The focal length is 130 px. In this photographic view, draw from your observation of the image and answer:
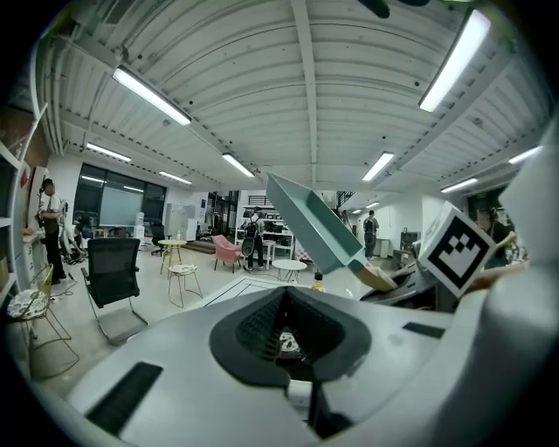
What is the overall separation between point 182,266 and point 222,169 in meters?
3.14

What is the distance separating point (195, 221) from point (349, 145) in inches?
217.65

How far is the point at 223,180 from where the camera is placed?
14.948ft

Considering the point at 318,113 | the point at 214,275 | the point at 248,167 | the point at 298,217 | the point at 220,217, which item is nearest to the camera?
the point at 298,217

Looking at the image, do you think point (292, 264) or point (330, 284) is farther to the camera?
point (330, 284)

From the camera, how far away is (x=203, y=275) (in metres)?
2.53

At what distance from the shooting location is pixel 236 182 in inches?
178.11

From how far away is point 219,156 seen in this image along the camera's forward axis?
299.0cm

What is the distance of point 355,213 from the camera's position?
16.328 ft

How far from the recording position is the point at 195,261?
3.29 m

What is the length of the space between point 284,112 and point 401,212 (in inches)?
193.45

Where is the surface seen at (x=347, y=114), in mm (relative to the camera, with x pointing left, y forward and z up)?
(-989, 1516, 1610)

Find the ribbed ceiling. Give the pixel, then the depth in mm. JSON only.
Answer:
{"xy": [305, 105], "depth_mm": 1493}

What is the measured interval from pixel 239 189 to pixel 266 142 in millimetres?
2389

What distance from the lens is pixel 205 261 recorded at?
343.7 cm

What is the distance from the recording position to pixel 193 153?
9.025 ft

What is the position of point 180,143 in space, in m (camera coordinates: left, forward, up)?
(2.289, 2.308, 1.805)

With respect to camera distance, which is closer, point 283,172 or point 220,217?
point 283,172
